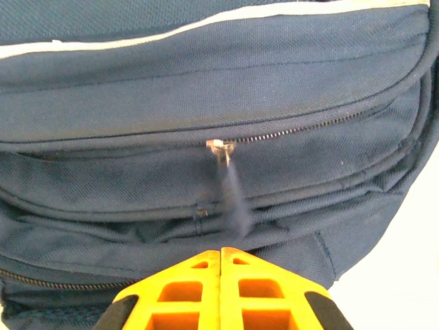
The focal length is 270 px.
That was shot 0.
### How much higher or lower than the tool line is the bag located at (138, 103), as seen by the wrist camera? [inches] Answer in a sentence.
It's 1.9 inches up.

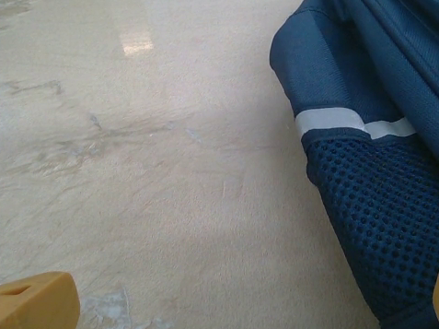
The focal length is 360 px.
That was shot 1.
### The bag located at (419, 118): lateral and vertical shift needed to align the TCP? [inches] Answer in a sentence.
Jog 2.5 inches to the right and 1.0 inches up.

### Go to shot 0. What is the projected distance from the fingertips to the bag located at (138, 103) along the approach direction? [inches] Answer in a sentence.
That'd be 1.1 inches.

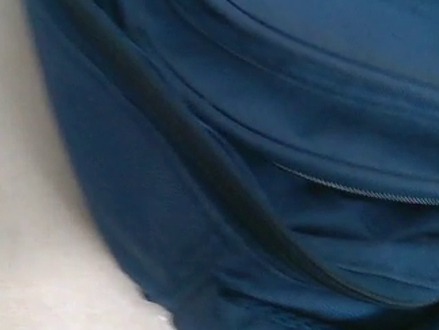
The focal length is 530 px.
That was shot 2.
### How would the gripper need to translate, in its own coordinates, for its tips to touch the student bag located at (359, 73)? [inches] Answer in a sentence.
That's 1.7 inches to the right, 0.6 inches up and 3.3 inches forward.

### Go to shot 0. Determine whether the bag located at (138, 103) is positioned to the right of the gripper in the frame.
no

